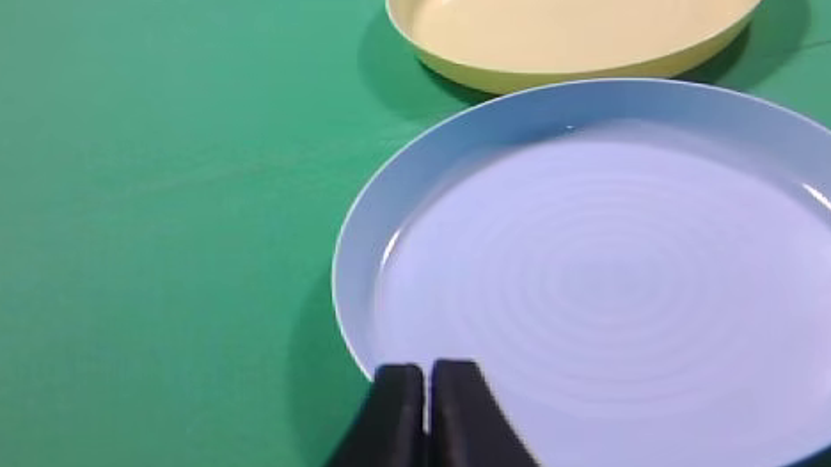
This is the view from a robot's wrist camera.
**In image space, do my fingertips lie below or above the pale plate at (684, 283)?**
below

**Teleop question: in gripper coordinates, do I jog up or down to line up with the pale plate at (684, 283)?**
down

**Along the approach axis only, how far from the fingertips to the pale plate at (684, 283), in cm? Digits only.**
18.0

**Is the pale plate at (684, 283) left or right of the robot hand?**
right

